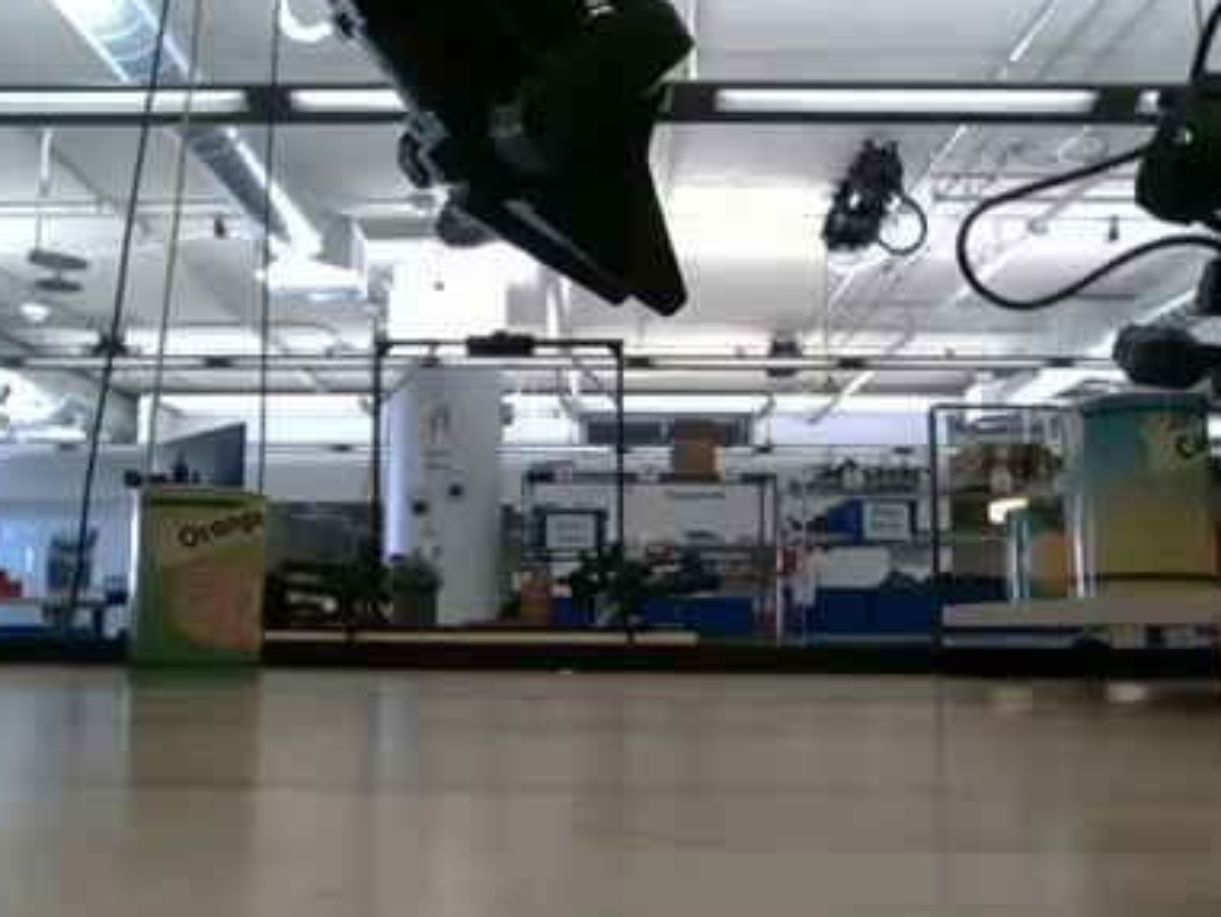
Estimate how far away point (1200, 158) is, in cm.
53.4
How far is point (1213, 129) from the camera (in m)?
0.529
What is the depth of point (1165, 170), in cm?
55.2
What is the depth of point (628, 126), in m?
0.317
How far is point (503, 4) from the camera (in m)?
0.328
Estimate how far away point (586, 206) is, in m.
0.340
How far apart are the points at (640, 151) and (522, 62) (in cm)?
6.9
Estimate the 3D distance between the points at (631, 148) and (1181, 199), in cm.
38.4
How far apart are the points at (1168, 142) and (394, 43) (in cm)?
42.9
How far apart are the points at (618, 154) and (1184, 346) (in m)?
0.349
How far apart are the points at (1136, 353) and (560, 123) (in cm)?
38.5
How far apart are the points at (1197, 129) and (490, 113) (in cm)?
43.3
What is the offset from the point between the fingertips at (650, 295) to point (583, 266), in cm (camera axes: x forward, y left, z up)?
1.4, 2.5, 1.4
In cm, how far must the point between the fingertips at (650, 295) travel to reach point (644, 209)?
5.2
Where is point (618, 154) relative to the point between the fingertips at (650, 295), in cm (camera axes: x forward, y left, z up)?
-5.9, 1.5, 3.4
